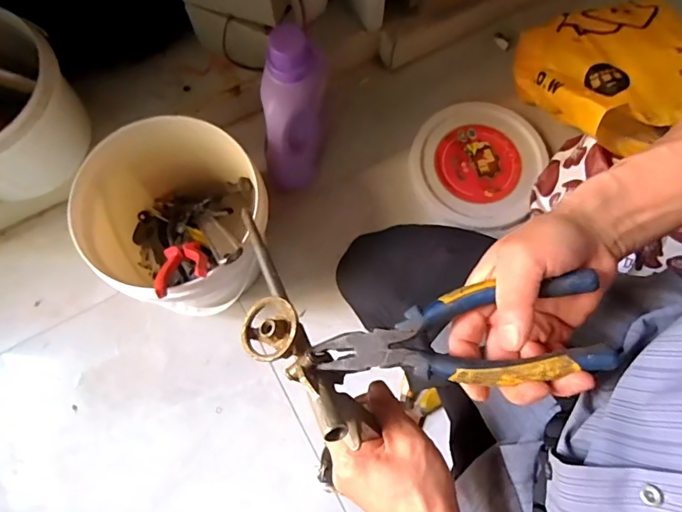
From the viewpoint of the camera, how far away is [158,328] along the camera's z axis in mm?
738

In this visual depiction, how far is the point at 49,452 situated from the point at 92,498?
0.306 ft

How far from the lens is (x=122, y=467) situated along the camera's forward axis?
0.700 meters

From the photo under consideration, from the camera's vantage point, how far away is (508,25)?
88.3cm

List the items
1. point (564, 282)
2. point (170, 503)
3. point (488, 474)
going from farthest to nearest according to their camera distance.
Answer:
point (170, 503) → point (488, 474) → point (564, 282)

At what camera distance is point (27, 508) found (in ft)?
2.250

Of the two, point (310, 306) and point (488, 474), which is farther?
point (310, 306)

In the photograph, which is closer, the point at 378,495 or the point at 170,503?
the point at 378,495

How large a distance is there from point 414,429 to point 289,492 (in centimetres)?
41.3

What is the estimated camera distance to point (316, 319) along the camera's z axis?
744mm

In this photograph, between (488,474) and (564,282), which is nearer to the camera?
(564,282)

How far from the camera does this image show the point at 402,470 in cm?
34.4

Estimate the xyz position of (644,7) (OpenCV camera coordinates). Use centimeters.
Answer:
(45.8, -37.6, 73.5)

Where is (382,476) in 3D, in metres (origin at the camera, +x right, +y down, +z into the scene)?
(0.030, 0.157, 0.346)

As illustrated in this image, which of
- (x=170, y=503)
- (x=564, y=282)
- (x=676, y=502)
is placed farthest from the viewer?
(x=170, y=503)

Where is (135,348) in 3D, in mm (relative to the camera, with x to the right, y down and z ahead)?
(-312, 141, 737)

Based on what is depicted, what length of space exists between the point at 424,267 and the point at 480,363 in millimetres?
247

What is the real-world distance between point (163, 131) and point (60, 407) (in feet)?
1.445

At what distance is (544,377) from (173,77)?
713 mm

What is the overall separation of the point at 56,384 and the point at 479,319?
0.665m

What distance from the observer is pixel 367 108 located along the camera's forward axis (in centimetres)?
82.0

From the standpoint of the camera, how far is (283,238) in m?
0.737

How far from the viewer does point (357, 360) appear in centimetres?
34.8
